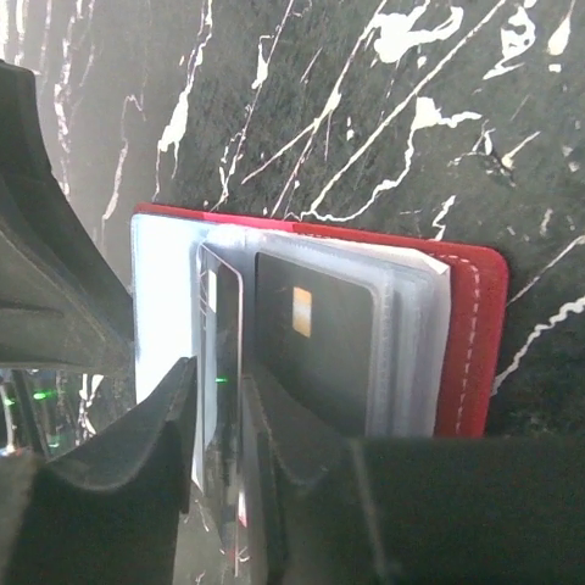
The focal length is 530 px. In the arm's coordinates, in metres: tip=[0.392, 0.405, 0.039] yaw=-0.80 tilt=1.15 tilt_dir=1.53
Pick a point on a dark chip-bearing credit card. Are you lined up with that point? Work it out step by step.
Dark chip-bearing credit card: at (223, 311)
Going straight down, the gripper lands at: (227, 364)
Gap right in the picture ≈ -0.002 m
Gap up in the picture ≈ 0.015 m
Picture right, in the arm's axes = (cos(yaw), sin(yaw)) = (cos(-0.80), sin(-0.80)) = (0.697, -0.717)
Picture up, in the arm's axes = (-sin(yaw), cos(yaw)) = (0.717, 0.697)
Move = gap right × picture right + gap up × picture up = -0.002 × (0.697, -0.717) + 0.015 × (0.717, 0.697) = (0.009, 0.012) m
Target = tip + move = (0.392, 0.405) + (0.009, 0.012) = (0.401, 0.417) m
Length of the move = √(0.009² + 0.012²) = 0.015 m
Lined up (within 0.02 m)? 0.015 < 0.02, so yes
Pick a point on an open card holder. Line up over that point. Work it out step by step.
Open card holder: at (478, 347)
Going straight down, the gripper lands at: (227, 364)
Gap right in the picture ≈ 0.070 m
Gap up in the picture ≈ 0.017 m
Picture right, in the arm's axes = (cos(yaw), sin(yaw)) = (cos(-0.80), sin(-0.80)) = (0.697, -0.717)
Picture up, in the arm's axes = (-sin(yaw), cos(yaw)) = (0.717, 0.697)
Move = gap right × picture right + gap up × picture up = 0.070 × (0.697, -0.717) + 0.017 × (0.717, 0.697) = (0.061, -0.038) m
Target = tip + move = (0.392, 0.405) + (0.061, -0.038) = (0.453, 0.367) m
Length of the move = √(0.061² + (-0.038)²) = 0.072 m
Lined up before the move (within 0.02 m)? 0.072 ≥ 0.02, so no
